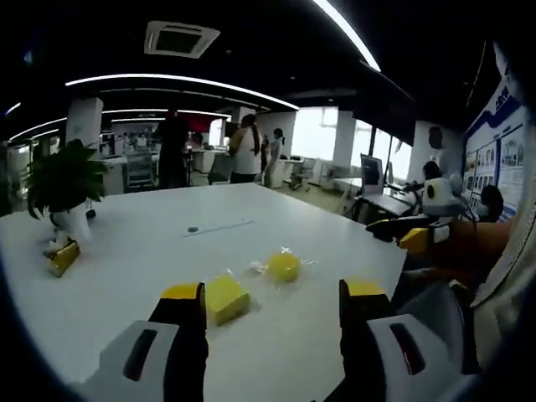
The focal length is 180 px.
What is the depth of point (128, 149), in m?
3.87
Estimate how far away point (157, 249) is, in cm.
42.0
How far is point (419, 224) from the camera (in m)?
0.23
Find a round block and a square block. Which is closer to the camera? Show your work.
Round block: pixel (283, 266), depth ~ 39.3 cm
Square block: pixel (224, 299), depth ~ 27.2 cm
Compare the depths: 27.2 < 39.3
Answer: square block
